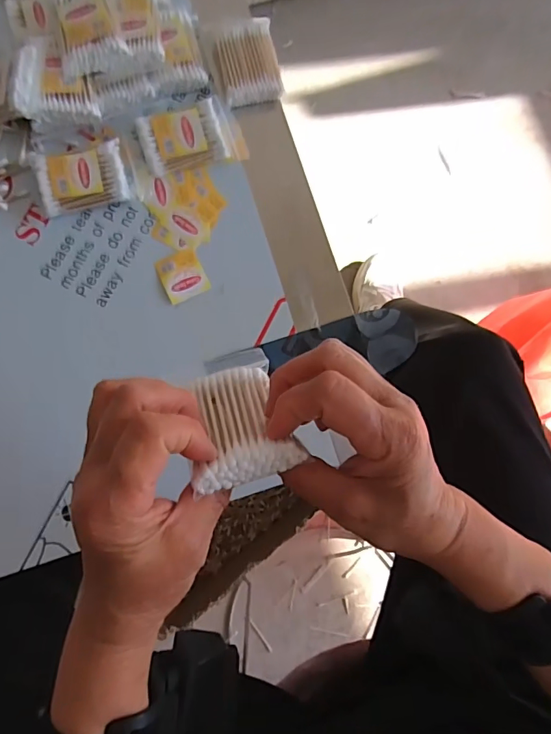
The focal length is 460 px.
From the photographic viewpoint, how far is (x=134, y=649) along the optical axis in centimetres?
22.5

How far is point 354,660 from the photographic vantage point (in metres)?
0.399

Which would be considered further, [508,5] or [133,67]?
[508,5]

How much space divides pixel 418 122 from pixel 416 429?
0.951 m

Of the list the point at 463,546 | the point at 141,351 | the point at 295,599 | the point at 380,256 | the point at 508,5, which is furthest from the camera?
the point at 508,5

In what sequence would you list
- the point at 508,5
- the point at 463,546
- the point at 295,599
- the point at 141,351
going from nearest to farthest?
1. the point at 463,546
2. the point at 141,351
3. the point at 295,599
4. the point at 508,5

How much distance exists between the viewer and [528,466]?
1.202ft

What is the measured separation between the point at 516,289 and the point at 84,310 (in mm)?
836

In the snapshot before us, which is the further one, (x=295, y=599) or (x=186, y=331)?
(x=295, y=599)

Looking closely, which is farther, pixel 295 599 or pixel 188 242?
pixel 295 599

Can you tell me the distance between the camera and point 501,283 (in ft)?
3.030

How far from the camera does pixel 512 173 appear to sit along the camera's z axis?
0.944 m

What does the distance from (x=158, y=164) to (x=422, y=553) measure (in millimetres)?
386

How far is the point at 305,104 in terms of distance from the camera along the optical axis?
3.128 ft

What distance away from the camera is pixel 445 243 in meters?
0.918

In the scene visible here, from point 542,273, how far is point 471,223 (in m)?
0.173

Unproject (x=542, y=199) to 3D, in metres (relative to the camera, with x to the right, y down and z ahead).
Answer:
(0.541, -0.339, 0.931)

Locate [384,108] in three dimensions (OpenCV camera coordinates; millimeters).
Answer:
(228, -539, 956)

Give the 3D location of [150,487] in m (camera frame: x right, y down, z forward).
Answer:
(-0.054, 0.052, 0.200)

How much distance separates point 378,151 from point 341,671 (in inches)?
36.17

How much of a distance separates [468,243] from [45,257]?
78.8 centimetres

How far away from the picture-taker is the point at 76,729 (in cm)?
21.6

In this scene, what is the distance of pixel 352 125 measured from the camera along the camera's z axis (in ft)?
3.132
